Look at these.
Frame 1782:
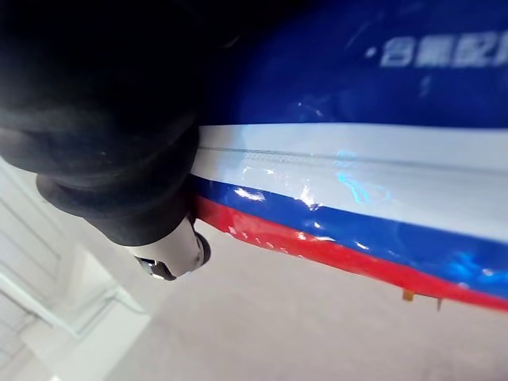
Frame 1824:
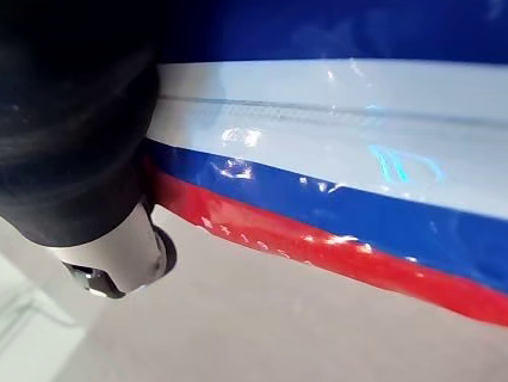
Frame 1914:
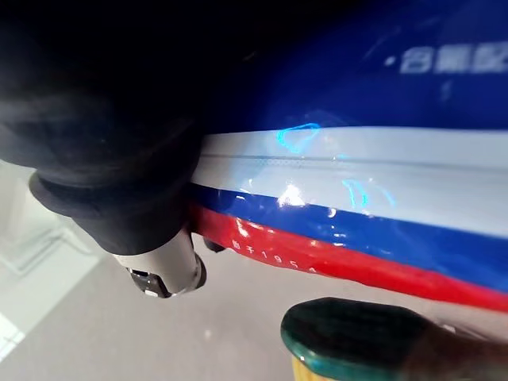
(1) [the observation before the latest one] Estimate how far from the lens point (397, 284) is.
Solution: 6.8 centimeters or so.
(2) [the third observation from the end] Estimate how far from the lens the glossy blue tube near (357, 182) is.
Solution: The camera is 5.6 centimeters from the glossy blue tube near (357, 182).
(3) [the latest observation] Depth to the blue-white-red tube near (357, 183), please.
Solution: It's 7.1 centimeters away.
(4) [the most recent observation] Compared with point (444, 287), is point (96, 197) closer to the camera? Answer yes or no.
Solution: no
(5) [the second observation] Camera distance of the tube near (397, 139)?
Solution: Approximately 5.1 centimeters.
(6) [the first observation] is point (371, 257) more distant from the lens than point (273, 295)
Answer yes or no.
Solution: no
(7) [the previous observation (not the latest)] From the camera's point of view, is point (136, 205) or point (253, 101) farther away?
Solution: Point (136, 205), by depth.
